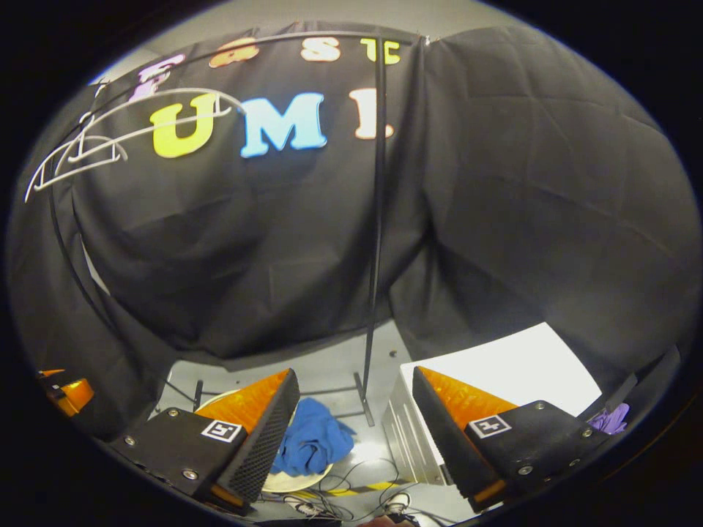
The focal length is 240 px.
Looking at this photo, what's the depth of the point at (x=173, y=198), in inches? Round it. Number only.
27
Can you tell if the point at (x=269, y=361) is closer to the camera than the point at (x=512, y=121)?
nope
Check whether the point at (x=328, y=389) lies at a greater depth than the point at (x=489, y=336).
yep
Has the point at (x=231, y=129) got more than 10 in of space between it and the camera?
yep
Report the depth value at the point at (x=209, y=298). Give it in inches. Round it. Number only.
37
What distance separates the point at (x=231, y=129) from the point at (x=173, y=198), in inches? Round it. Number only.
15
